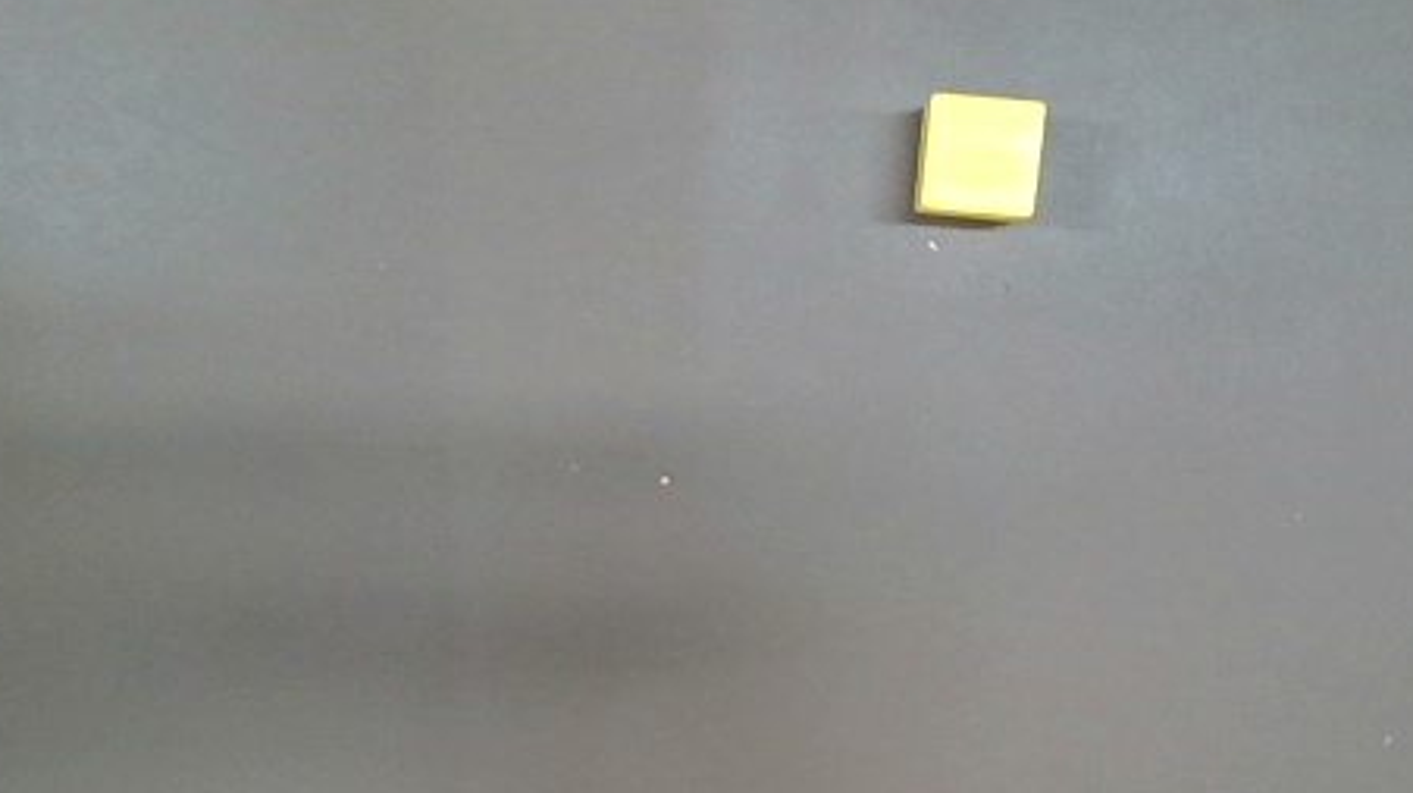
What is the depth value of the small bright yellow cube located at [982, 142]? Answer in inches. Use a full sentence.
The camera sees the small bright yellow cube located at [982, 142] at a depth of 20.3 inches.

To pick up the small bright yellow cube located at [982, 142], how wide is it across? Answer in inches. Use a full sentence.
The span of the small bright yellow cube located at [982, 142] from edge to edge is 2.0 inches.

